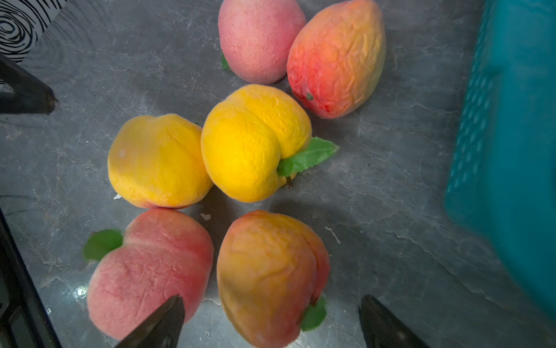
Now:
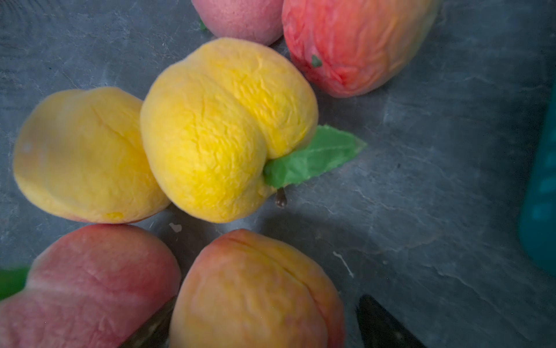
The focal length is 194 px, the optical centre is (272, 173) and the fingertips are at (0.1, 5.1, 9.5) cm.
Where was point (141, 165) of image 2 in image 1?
[194, 165]
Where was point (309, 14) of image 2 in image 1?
[304, 70]
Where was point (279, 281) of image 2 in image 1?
[284, 230]
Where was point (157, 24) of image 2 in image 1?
[187, 63]
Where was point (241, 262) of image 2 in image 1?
[260, 223]
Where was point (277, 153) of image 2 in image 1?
[287, 154]
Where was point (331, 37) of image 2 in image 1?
[318, 85]
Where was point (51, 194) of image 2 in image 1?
[137, 184]
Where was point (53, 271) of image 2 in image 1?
[141, 233]
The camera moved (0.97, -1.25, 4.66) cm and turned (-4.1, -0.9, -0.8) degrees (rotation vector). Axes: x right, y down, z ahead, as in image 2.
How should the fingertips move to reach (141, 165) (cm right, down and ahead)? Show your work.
Same point in image 1: (194, 165)
Lens distortion: small
Without the rotation = (194, 165) rotated by (4.1, 0.9, 0.8) degrees = (197, 150)
Shift in x = 197 − 141 = 56 px
Pixels from centre = 197 − 272 = -75 px
Depth = (focal length × move right − pixels from centre × move ahead) ÷ shift = (194 × 0.97 − (-75) × 4.66) ÷ 56 = (188.18 − (-349.5)) ÷ 56 = 537.68 ÷ 56 = 9.6 cm
Right of the camera = (x − centre x) × depth ÷ focal length = (141 − 272) × 9.6 ÷ 194 = -6.5 cm
Down from the camera = (y − centre y) × depth ÷ focal length = (165 − 173) × 9.6 ÷ 194 = -0.4 cm
Offset = (right, down, depth) − fingertips = (-6.5, -0.4, 9.6) − (0.1, 5.1, 9.5) = (-6.6, -5.5, 0.1) cm
If I closed now, would that point be between the fingertips? no
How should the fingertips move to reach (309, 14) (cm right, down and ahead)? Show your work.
Same point in image 1: (304, 70)
Lens distortion: small
Without the rotation = (304, 70) rotated by (4.1, 0.9, 0.8) degrees = (310, 52)
Shift in y = 52 − 14 = 38 px
Pixels from centre = 52 − 173 = -121 px
Depth = (focal length × move down − pixels from centre × move ahead) ÷ shift = (194 × (-1.25) − (-121) × 4.66) ÷ 38 = (-242.5 − (-563.86)) ÷ 38 = 321.36 ÷ 38 = 8.5 cm
Right of the camera ≈ 1.6 cm
Down from the camera ≈ -6.5 cm
Offset = (right, down, depth) − fingertips = (1.6, -6.5, 8.5) − (0.1, 5.1, 9.5) = (1.5, -11.6, -1.0) cm
If I closed now, would that point be between the fingertips? no
